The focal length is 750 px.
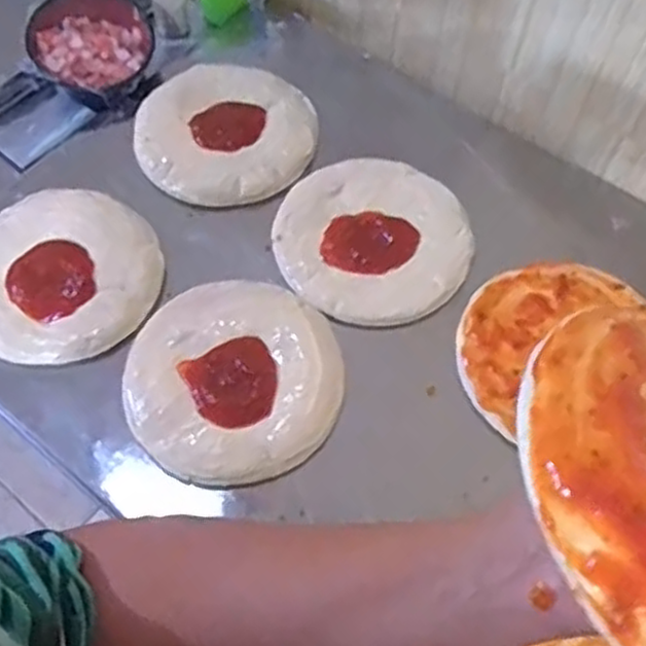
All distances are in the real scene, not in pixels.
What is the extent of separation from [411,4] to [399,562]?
2.389 ft

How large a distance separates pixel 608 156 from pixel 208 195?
44.8 centimetres

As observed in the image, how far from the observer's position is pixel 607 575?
0.936 feet

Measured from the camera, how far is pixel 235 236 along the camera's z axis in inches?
31.57

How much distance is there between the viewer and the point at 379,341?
2.794 ft

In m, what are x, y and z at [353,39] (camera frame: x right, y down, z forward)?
(0.040, -0.369, 0.970)

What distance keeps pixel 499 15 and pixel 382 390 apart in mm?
434

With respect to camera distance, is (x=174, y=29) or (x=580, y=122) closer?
(x=580, y=122)

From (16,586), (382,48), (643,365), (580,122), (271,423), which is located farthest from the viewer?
(382,48)

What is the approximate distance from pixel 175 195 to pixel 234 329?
0.640ft

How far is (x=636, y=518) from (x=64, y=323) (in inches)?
22.90

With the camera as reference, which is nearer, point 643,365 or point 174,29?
point 643,365

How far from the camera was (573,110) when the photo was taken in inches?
32.61

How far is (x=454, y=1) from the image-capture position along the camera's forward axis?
833 millimetres

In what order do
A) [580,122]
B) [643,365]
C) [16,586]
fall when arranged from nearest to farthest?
1. [16,586]
2. [643,365]
3. [580,122]

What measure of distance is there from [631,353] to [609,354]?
0.46 inches

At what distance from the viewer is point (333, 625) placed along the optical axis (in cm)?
33.0

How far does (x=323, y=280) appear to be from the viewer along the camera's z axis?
769 mm

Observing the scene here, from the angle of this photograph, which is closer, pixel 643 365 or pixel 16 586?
pixel 16 586

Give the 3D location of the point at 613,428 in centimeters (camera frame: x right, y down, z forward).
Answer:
(12.0, 4.3, 31.2)

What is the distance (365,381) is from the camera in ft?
2.828

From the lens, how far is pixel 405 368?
862 millimetres

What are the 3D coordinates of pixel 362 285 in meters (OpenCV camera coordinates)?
(0.041, -0.039, 0.771)
